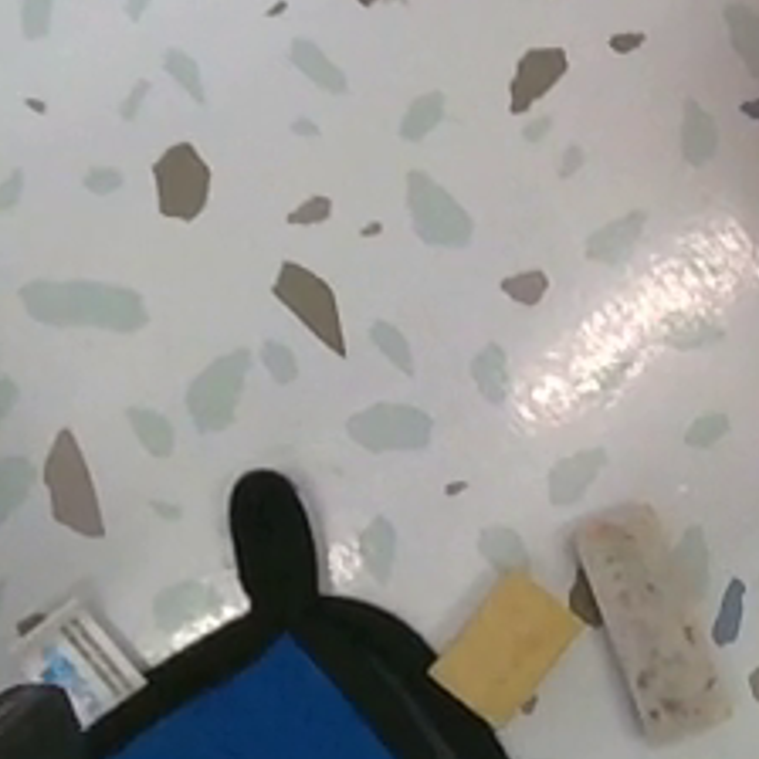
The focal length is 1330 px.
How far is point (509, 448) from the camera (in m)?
0.323
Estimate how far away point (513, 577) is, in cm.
31.0
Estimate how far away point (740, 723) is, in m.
0.320
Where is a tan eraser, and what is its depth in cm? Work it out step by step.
Position in the image: (499, 655)
Opposite edges: (466, 702), (548, 594)
Size in pixels = √((548 - 466)² + (702 - 594)²) = 136 px
Actual size ≈ 3.1 cm
Distance from the camera = focal length × actual size / size in pixels = 1330 × 3.1 / 136 = 30.3 cm
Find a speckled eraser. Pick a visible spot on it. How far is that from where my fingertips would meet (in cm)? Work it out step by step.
Where the fingertips would meet: at (453, 713), depth ≈ 14.8 cm
Speckled eraser: at (659, 645), depth ≈ 30.9 cm
Forward = object depth - fingertip depth = 30.9 - 14.8 = 16.1 cm
Right of the fingertips ≈ 3.9 cm
Down from the fingertips ≈ 1.1 cm
Total distance = √(forward² + right² + down²) = √(16.1² + 3.9² + 1.1²) = 16.6 cm
